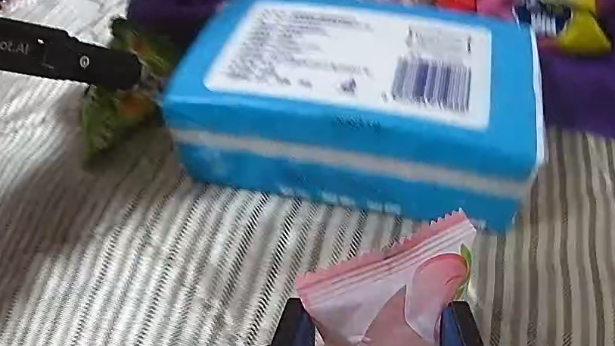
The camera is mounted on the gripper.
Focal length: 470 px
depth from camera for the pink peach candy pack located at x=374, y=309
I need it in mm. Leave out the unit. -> 117
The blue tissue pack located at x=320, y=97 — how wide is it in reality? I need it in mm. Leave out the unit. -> 97
